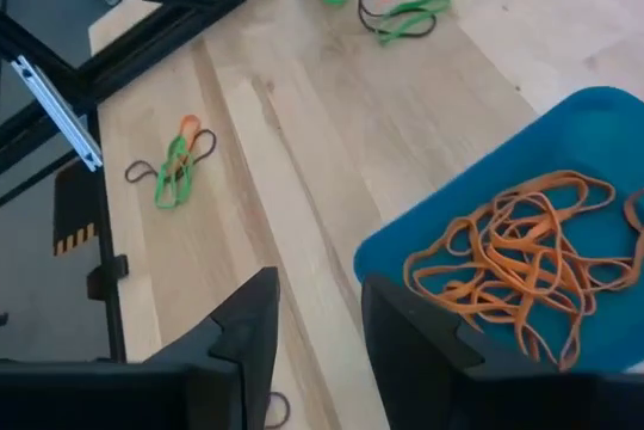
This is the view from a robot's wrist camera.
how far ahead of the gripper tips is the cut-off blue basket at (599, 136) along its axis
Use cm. 15.3 cm
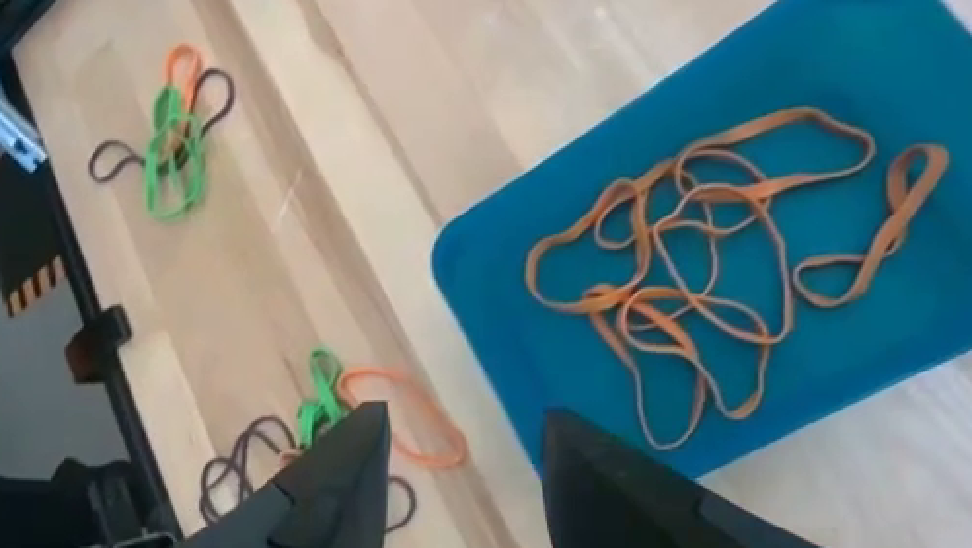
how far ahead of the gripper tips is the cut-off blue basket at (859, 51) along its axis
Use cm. 16.0 cm
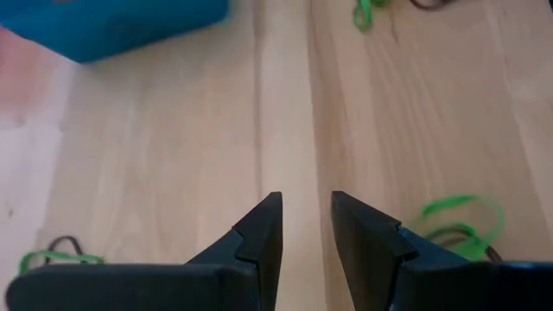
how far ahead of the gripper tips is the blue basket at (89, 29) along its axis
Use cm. 16.0 cm
